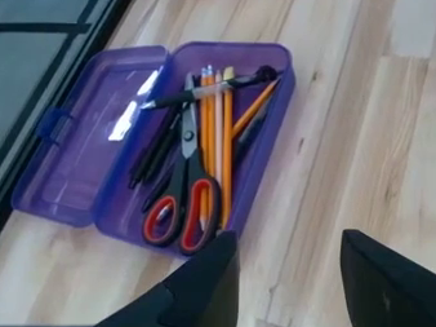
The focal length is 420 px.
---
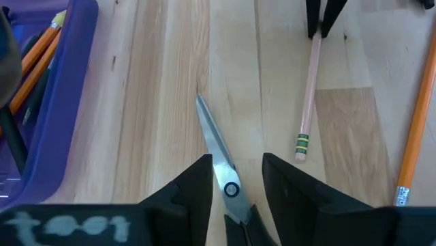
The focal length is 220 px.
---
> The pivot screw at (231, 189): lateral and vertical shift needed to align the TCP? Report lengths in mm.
1 mm left, then 44 mm down
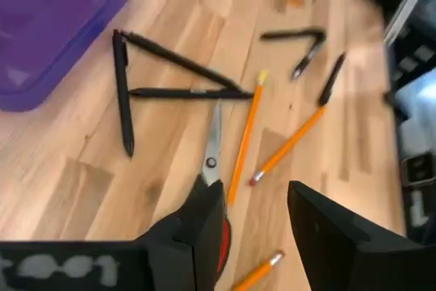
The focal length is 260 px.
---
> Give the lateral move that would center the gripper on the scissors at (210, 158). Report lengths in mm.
36 mm left
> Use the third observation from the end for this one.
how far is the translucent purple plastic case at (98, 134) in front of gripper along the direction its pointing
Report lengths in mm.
363 mm
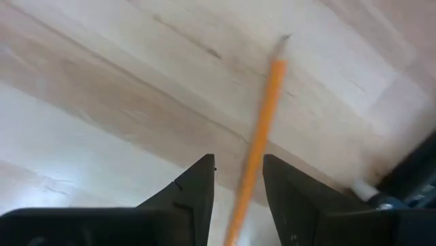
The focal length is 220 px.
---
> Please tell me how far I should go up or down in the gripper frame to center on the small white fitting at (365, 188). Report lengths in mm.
41 mm down
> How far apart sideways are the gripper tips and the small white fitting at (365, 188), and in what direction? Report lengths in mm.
95 mm right
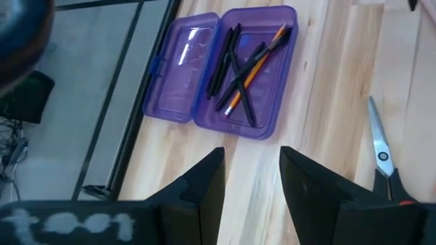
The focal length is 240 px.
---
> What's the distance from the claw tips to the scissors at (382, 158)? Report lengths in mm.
253 mm
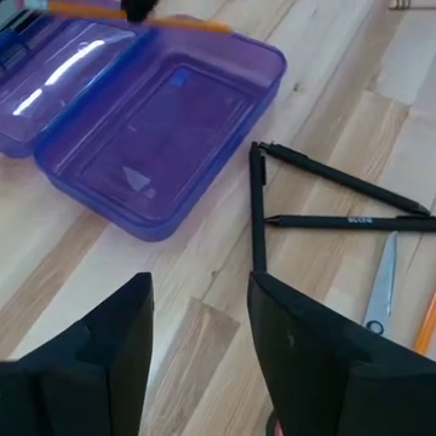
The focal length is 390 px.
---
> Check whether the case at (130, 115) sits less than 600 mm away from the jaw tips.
yes
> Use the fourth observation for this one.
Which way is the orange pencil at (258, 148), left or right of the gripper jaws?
right
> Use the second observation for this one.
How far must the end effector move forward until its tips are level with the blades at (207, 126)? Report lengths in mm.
73 mm
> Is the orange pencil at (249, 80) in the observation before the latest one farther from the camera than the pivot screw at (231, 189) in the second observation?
yes
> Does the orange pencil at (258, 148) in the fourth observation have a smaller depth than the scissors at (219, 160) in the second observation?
yes
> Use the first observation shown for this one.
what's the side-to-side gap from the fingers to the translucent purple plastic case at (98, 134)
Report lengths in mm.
189 mm left
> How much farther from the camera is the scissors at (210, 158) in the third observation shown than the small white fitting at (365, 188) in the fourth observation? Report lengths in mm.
114 mm
